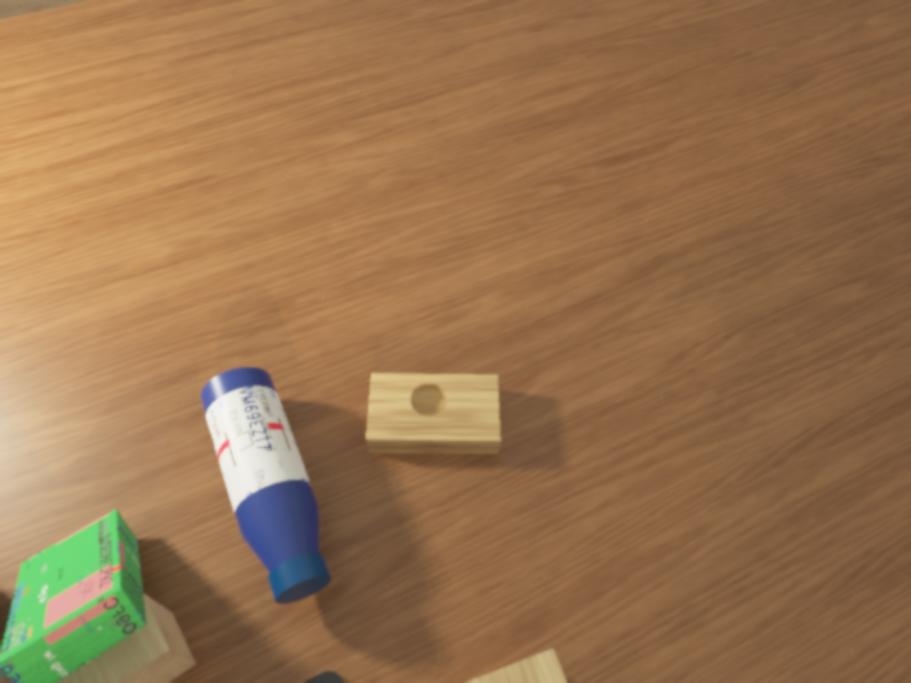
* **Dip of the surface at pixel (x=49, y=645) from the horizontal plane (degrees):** 49 deg
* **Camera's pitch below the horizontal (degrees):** 56 deg
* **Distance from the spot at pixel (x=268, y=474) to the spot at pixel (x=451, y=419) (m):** 0.113 metres
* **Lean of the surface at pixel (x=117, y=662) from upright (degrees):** 90 deg
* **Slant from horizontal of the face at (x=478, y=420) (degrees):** 0 deg
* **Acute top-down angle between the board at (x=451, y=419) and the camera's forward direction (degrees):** 88 deg
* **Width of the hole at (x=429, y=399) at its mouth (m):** 0.023 metres
